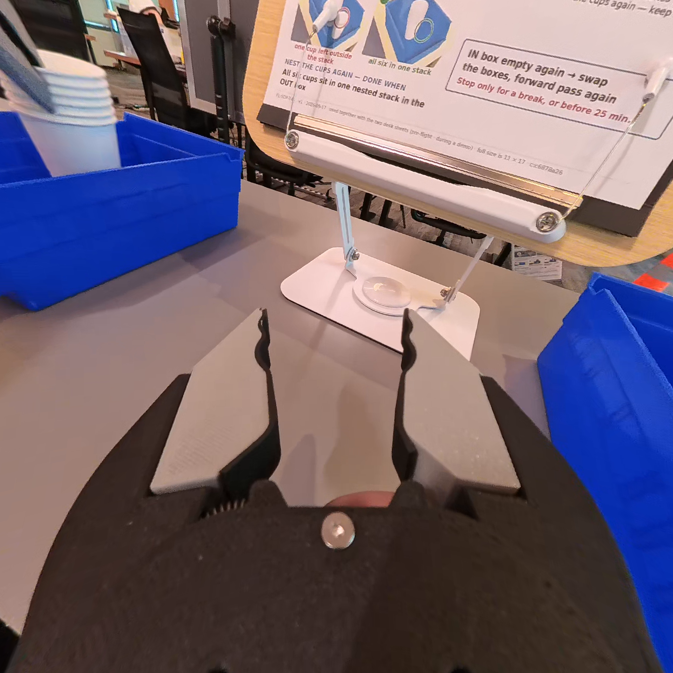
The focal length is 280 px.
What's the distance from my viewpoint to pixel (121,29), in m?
Maybe 2.240 m.
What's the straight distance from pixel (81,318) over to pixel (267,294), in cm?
~16.7 cm
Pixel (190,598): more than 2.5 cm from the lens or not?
yes
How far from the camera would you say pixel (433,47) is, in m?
Close to 0.188 m.
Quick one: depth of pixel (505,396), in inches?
The camera is 3.3 in from pixel (505,396).
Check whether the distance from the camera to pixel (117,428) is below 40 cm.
yes
